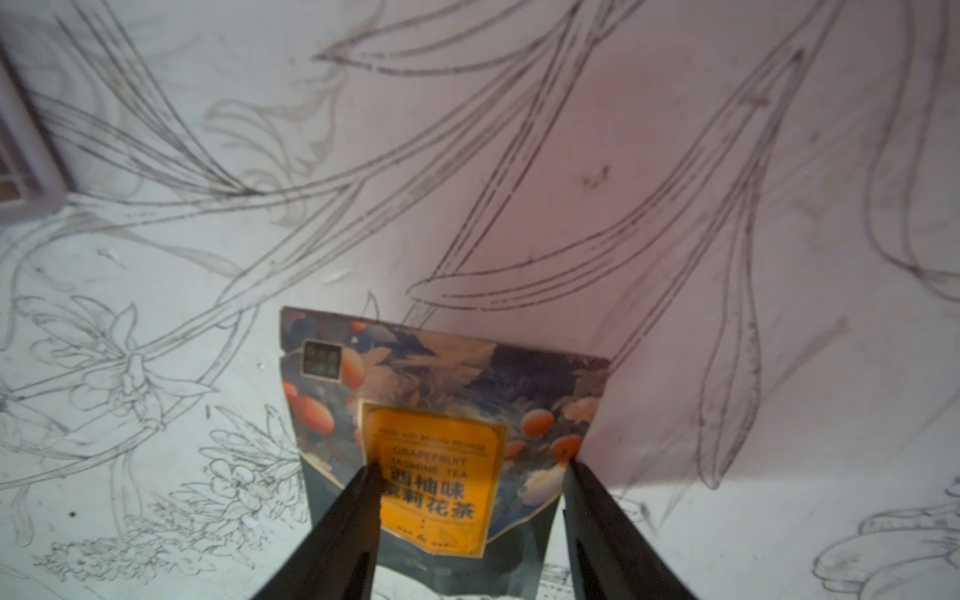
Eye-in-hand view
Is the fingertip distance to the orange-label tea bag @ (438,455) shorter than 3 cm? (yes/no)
Yes.
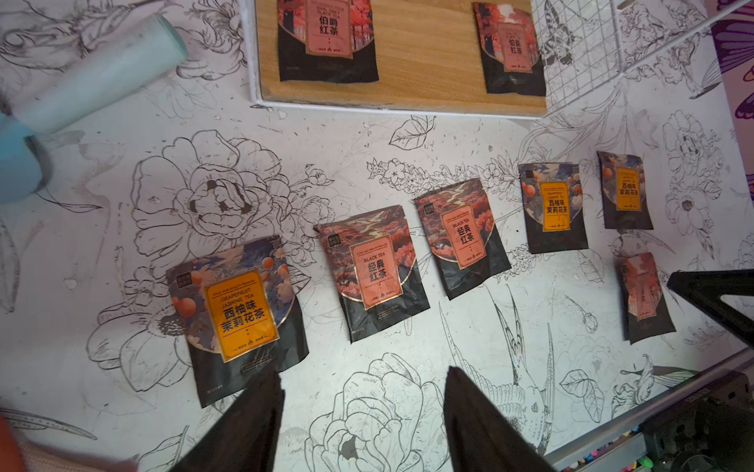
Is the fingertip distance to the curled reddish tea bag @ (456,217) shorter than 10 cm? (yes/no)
No.
